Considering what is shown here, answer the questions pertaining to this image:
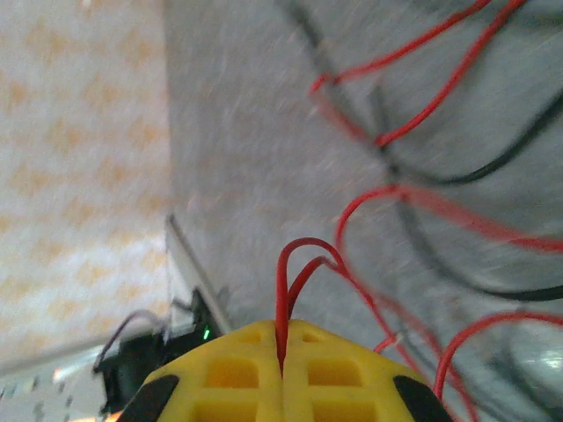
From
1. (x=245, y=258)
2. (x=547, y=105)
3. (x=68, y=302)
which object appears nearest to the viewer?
(x=547, y=105)

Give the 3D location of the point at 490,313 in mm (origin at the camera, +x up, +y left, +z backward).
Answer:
(-42, -82, -136)

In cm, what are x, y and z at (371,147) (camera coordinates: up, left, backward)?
(3.2, -4.5, -17.9)

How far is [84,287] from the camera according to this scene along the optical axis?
69.8 cm

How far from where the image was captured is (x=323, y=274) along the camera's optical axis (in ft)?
0.773

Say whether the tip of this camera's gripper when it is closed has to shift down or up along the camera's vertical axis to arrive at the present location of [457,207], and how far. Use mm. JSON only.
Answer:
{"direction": "up", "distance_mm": 35}

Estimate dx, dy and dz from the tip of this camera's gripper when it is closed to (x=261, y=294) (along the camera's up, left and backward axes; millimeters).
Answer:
(-49, 23, -241)

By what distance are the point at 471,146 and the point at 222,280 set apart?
364 mm

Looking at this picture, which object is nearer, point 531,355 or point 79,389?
point 531,355

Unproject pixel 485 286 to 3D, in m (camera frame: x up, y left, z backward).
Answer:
(-0.031, -0.080, -0.136)

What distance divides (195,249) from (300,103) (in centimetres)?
36.9

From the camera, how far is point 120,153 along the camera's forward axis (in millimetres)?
619

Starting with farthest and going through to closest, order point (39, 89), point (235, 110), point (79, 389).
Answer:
point (39, 89), point (79, 389), point (235, 110)

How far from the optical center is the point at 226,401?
58 mm

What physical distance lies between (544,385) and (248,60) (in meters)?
0.275

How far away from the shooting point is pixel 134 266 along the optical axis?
73.4cm

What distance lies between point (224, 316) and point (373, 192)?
0.333 metres

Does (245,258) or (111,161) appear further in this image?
(111,161)

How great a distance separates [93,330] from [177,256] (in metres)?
0.300

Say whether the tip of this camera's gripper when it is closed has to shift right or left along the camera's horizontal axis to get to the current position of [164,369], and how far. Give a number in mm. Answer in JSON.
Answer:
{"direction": "left", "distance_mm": 24}

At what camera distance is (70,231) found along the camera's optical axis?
635 mm

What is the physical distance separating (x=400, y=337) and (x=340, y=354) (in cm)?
12.6

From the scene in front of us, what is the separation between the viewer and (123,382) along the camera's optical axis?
1.322 ft

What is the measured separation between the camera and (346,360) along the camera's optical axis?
7.1 cm

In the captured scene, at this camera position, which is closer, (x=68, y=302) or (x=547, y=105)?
(x=547, y=105)

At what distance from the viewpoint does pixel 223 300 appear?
1.477ft

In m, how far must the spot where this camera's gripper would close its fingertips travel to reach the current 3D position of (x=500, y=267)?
0.090
